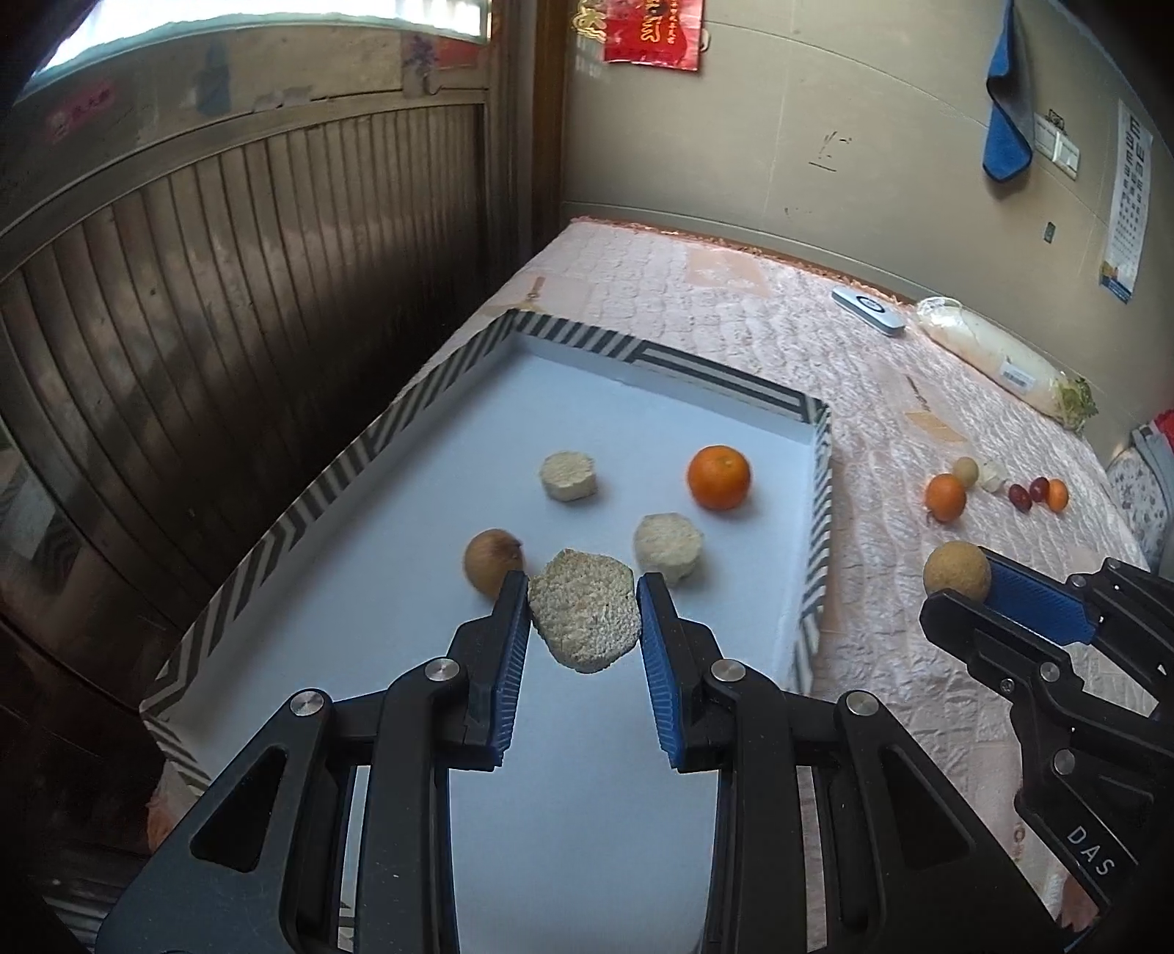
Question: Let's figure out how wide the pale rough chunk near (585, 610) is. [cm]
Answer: Roughly 2.5 centimeters

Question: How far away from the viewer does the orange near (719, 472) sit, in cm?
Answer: Roughly 21.5 centimeters

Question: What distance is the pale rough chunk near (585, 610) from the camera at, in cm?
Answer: Roughly 10.6 centimeters

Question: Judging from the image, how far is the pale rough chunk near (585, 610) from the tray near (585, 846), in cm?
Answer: Roughly 10.2 centimeters

